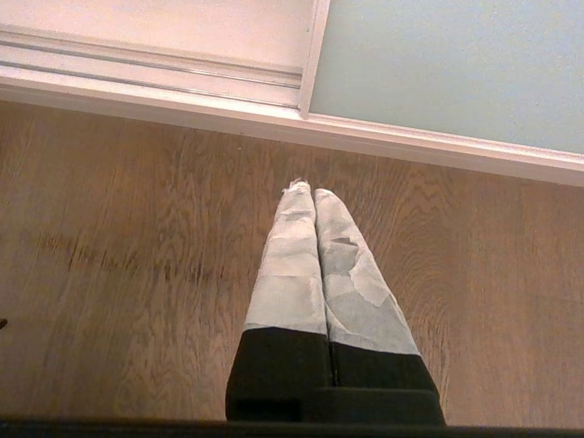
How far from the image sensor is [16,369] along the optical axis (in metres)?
0.603

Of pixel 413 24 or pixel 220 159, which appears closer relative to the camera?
pixel 413 24

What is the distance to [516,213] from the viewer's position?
753mm

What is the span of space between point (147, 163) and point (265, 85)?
0.262 metres

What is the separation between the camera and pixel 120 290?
65.1cm

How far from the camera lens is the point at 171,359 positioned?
62.7 centimetres

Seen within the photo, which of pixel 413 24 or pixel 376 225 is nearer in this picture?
pixel 413 24

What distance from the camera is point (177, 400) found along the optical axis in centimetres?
61.0

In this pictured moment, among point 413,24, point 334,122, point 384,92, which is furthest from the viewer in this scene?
point 334,122

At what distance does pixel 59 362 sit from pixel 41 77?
1.628 feet

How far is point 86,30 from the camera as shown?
69.7 cm

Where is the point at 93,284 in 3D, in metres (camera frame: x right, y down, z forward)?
(-0.340, 0.112, 0.650)

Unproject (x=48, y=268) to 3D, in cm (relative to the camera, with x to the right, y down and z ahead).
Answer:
(-42.1, 8.6, 65.0)

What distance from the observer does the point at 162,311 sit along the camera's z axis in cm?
64.7

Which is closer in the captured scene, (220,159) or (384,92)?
(384,92)

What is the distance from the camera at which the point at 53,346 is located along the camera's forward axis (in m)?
0.617

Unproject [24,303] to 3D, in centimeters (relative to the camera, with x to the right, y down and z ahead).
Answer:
(-45.1, 14.3, 63.1)

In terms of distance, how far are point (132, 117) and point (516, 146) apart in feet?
2.312

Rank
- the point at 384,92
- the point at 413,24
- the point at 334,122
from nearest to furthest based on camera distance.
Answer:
the point at 413,24, the point at 384,92, the point at 334,122

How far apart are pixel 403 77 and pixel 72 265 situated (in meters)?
0.617

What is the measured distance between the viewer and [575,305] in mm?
711

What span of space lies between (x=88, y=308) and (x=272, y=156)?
16.52 inches

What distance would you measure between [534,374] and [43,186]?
3.023 feet
